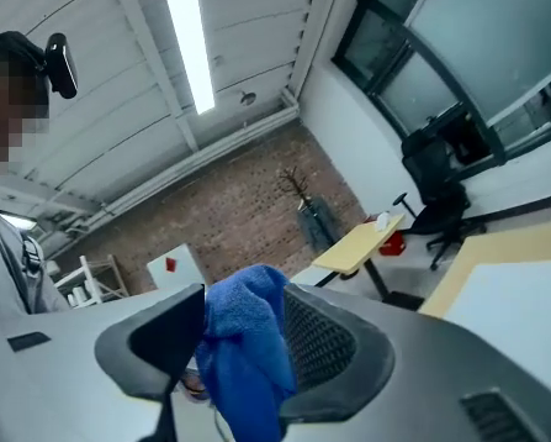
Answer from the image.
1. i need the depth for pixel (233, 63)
Approximately 1.64 metres.
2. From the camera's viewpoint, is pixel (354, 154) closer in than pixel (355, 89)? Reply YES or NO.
NO
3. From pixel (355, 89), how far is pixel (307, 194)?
That's roughly 1.68 metres.
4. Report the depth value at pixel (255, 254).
2.78 metres from the camera.
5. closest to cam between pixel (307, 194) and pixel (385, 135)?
pixel (385, 135)
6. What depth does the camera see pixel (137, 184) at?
Around 2.57 metres.
